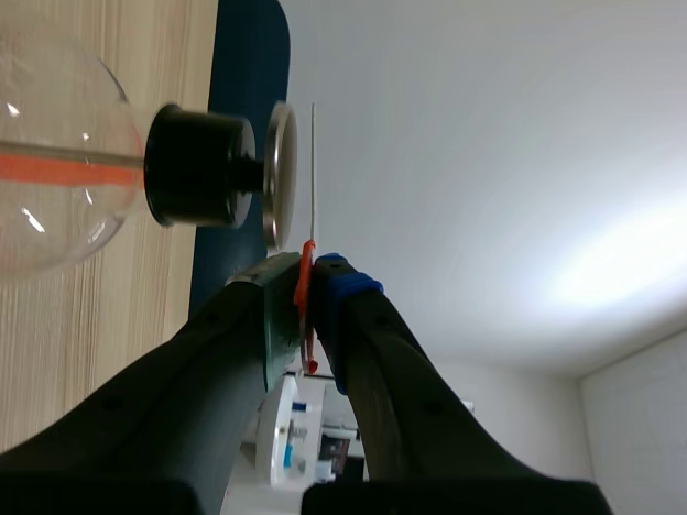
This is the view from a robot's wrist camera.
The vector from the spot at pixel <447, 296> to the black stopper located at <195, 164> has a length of 1830 mm.
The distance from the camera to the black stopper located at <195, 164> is 124 mm.
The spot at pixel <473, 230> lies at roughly 1453 mm from the camera.
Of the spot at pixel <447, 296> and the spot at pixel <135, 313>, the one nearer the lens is the spot at pixel <135, 313>.
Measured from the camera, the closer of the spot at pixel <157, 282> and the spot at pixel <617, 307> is the spot at pixel <157, 282>.
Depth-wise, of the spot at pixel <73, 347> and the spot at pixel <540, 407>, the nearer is the spot at pixel <73, 347>.
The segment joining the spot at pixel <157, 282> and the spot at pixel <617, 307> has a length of 1923 mm.
